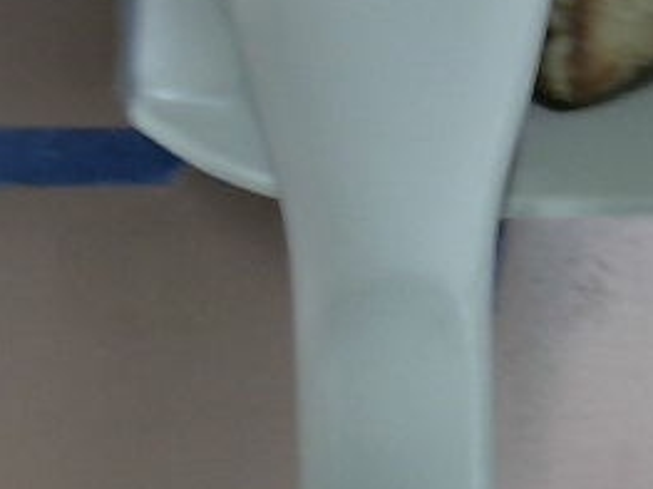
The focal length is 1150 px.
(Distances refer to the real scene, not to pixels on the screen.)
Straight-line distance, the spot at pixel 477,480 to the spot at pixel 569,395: 11.6 cm.
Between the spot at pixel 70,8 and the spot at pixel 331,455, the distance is 8.3 cm.
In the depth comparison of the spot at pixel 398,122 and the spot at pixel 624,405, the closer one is the spot at pixel 398,122.
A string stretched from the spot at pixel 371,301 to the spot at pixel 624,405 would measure 13.8 cm.
